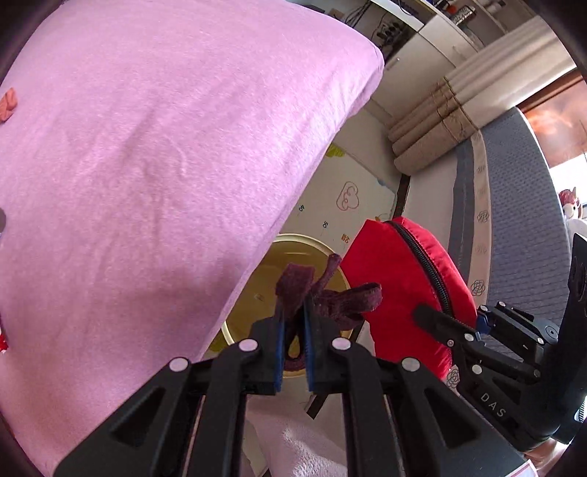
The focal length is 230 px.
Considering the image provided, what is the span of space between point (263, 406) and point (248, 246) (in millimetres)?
481

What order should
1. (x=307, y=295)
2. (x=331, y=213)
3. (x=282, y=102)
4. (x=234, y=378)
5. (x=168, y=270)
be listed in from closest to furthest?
(x=234, y=378) → (x=307, y=295) → (x=168, y=270) → (x=282, y=102) → (x=331, y=213)

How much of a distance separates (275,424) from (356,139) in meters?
1.09

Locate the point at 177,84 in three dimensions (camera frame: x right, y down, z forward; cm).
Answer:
(-11.6, -16.0, 15.7)

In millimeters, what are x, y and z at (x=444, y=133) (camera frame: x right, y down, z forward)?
(573, -430, 636)

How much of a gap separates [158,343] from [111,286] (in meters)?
0.05

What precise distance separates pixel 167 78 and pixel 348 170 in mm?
817

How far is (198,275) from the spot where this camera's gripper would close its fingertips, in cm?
7.5

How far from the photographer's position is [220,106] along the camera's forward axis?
16.8cm

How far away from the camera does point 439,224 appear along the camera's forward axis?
61.2 centimetres

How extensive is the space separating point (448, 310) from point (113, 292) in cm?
23.9

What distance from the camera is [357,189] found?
871mm

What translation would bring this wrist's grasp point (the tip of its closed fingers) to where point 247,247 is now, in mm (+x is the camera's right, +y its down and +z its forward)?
(-38, -34, 53)

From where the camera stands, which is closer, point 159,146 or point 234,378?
point 234,378

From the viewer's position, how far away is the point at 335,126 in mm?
247

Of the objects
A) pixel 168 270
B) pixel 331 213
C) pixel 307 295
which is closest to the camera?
pixel 307 295

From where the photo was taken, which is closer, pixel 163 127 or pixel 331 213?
pixel 163 127

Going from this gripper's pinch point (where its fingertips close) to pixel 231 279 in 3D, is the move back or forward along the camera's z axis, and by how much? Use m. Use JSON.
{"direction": "forward", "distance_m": 0.047}

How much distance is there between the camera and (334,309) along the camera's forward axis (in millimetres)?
130

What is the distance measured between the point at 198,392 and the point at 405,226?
18.3 cm

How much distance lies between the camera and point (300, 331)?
10.6 cm

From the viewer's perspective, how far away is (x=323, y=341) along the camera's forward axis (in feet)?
0.27

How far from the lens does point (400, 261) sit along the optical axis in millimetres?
160

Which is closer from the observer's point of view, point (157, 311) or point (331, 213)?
point (157, 311)

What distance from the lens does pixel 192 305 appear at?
0.494ft

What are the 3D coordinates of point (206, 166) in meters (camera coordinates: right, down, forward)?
(-0.068, -0.062, 0.157)

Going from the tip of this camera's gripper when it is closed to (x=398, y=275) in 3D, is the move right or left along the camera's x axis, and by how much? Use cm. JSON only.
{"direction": "right", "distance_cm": 8.0}
